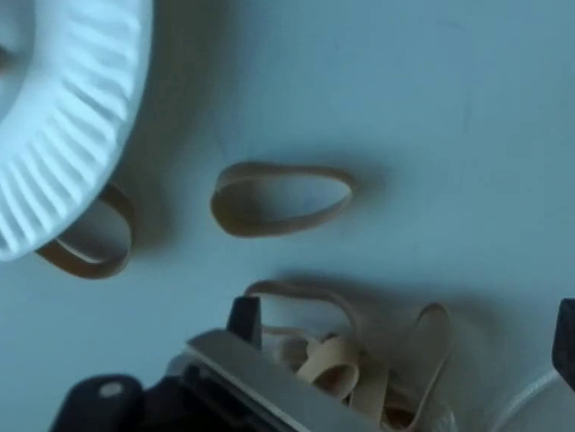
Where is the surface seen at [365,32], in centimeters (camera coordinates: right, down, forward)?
(2.5, -5.8, 17.8)

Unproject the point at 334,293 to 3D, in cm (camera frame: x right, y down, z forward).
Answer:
(2.0, 3.3, 23.0)

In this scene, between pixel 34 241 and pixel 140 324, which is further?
pixel 140 324

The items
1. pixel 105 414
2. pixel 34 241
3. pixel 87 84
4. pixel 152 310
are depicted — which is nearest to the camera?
pixel 105 414

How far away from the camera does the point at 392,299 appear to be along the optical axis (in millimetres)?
231

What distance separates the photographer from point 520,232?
0.210 meters

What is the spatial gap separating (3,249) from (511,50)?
192mm

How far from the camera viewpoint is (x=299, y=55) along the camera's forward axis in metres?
0.183

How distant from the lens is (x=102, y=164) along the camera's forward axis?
187mm

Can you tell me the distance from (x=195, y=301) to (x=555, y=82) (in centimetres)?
16.3

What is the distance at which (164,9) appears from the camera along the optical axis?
0.179 metres

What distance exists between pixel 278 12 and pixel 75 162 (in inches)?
3.33

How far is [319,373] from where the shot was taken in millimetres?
212

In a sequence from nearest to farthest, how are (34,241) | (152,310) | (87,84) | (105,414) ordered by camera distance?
(105,414) → (87,84) → (34,241) → (152,310)

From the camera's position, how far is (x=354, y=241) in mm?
218

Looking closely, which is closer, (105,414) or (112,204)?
(105,414)

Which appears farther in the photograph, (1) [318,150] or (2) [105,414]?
(1) [318,150]

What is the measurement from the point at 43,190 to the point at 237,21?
91 millimetres

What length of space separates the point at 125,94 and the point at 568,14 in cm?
13.9

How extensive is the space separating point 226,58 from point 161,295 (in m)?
0.108

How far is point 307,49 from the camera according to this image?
0.597 feet

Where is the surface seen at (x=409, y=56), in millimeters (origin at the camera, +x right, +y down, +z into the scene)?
(40, -52, 180)

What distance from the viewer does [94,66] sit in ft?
0.583
